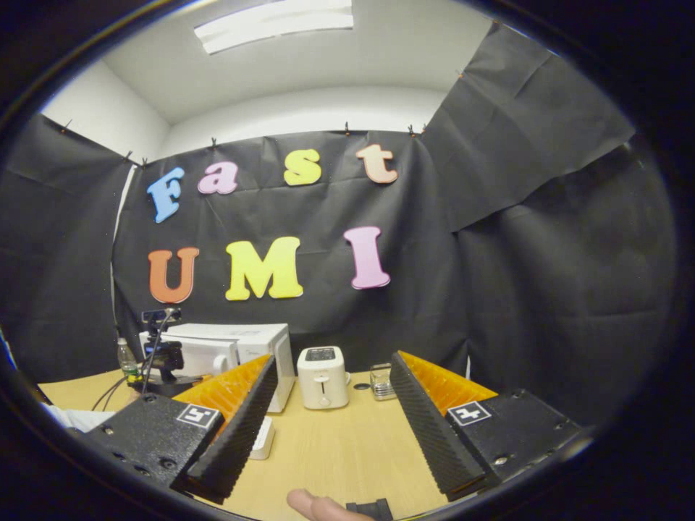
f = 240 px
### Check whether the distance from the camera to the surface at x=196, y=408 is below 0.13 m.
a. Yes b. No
a. Yes

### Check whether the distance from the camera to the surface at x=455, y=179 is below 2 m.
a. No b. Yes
b. Yes

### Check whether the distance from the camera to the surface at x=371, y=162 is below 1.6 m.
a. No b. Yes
b. Yes

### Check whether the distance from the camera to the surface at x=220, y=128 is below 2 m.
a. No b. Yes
b. Yes

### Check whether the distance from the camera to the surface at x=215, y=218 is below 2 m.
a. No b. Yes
b. Yes

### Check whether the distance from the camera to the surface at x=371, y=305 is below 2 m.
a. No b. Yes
b. Yes

